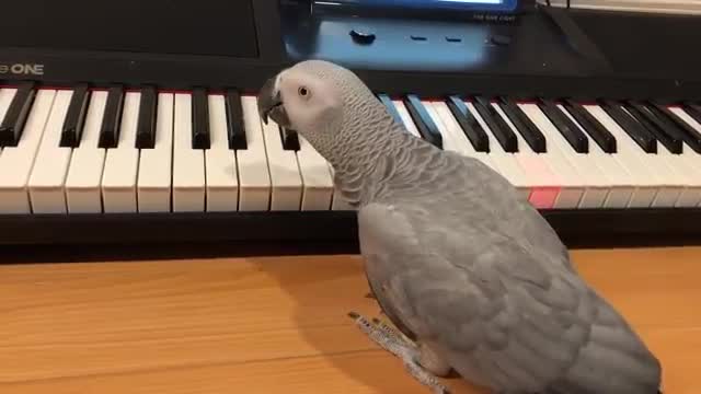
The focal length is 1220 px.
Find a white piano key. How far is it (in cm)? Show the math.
Position in the image: (52, 162)
Edges: (44, 212), (61, 91)
Apparent size = √((61 − 44)² + (212 − 91)²) = 122 px
Real size ≈ 8.8 cm
Distance = focal length × real size / apparent size = 1220 × 8.8 / 122 = 88.0 cm
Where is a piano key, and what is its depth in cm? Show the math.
Position in the image: (87, 159)
Edges: (82, 212), (93, 92)
Apparent size = √((93 − 82)² + (212 − 92)²) = 121 px
Real size ≈ 8.8 cm
Distance = focal length × real size / apparent size = 1220 × 8.8 / 121 = 88.7 cm
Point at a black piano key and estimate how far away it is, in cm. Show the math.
Position in the image: (75, 117)
Edges: (68, 147), (83, 83)
Apparent size = √((83 − 68)² + (147 − 83)²) = 66 px
Real size ≈ 5.0 cm
Distance = focal length × real size / apparent size = 1220 × 5.0 / 66 = 92.4 cm
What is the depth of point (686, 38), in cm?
119.2
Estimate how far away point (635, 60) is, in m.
1.126
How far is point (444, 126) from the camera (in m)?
1.017
